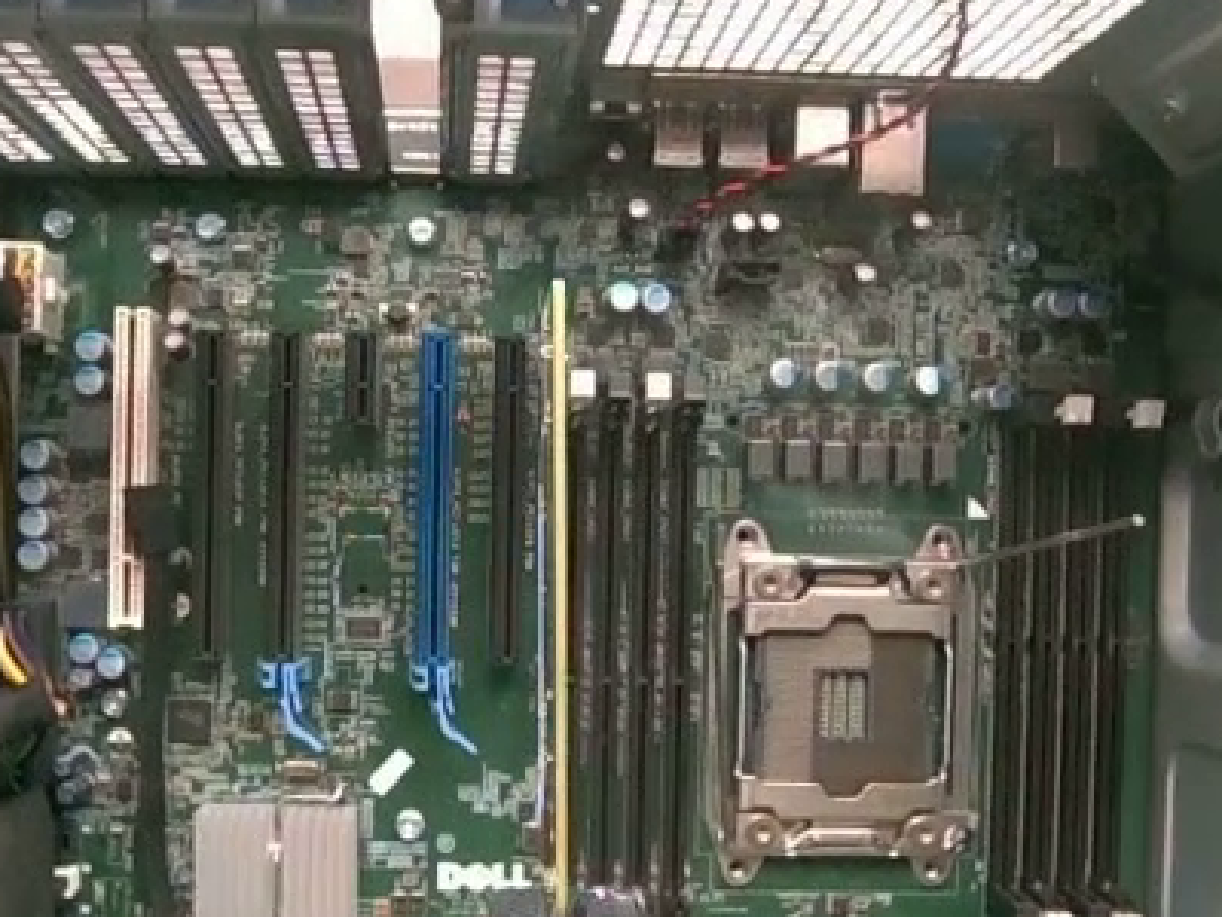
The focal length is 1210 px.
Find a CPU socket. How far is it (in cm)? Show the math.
Location: (841, 655)
Opposite edges: (840, 560), (840, 857)
Apparent size = 857 - 560 = 297 px
Physical size ≈ 8.3 cm
Distance from the camera = focal length · physical size / apparent size = 1210 · 8.3 / 297 = 33.8 cm
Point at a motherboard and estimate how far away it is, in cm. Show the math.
Location: (591, 508)
Opposite edges: (58, 630), (1149, 614)
Apparent size = √((1149 - 58)² + (630 - 614)²) = 1091 px
Physical size ≈ 30.8 cm
Distance from the camera = focal length · physical size / apparent size = 1210 · 30.8 / 1091 = 34.2 cm
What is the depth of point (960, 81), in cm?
30.3
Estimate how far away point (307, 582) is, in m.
0.335
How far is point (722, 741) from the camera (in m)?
0.330
